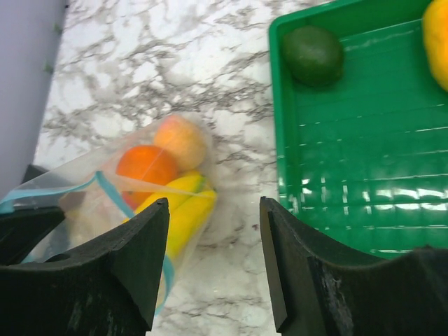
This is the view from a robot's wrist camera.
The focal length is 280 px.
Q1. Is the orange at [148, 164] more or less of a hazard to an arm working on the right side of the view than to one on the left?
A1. less

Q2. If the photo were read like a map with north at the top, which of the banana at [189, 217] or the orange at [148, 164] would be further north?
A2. the orange

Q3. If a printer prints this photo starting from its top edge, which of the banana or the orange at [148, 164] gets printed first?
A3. the orange

